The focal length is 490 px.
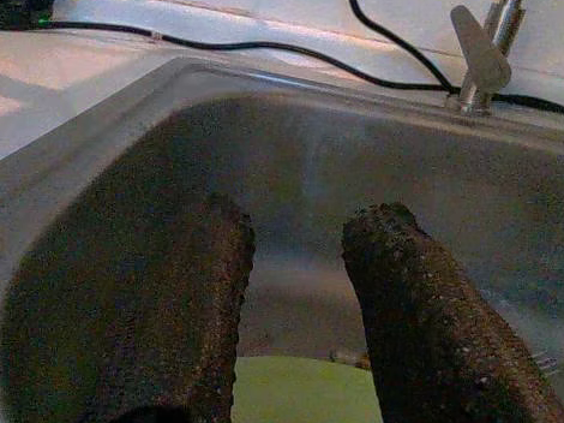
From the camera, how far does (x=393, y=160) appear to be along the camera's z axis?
40.0 centimetres

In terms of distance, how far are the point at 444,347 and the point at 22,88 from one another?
0.999 ft

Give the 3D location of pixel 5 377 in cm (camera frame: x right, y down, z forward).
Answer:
(-7.2, 4.3, 12.4)

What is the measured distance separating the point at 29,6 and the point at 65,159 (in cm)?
28.5

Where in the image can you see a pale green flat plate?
(299, 398)

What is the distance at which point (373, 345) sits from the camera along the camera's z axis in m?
0.083

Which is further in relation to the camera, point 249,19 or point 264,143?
point 249,19

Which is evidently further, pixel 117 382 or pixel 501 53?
pixel 501 53

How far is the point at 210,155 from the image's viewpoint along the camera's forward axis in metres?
0.350

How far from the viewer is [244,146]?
1.215 feet

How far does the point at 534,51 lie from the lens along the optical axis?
451 millimetres

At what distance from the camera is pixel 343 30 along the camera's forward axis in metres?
0.448

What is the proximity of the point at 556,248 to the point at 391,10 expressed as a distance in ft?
0.836

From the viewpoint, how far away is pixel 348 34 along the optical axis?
449 mm

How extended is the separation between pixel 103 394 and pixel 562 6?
1.651ft

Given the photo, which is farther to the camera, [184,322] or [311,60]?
[311,60]

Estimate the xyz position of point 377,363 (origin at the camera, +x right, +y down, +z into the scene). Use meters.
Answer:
(0.016, 0.025, 0.081)

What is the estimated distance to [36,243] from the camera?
0.544ft
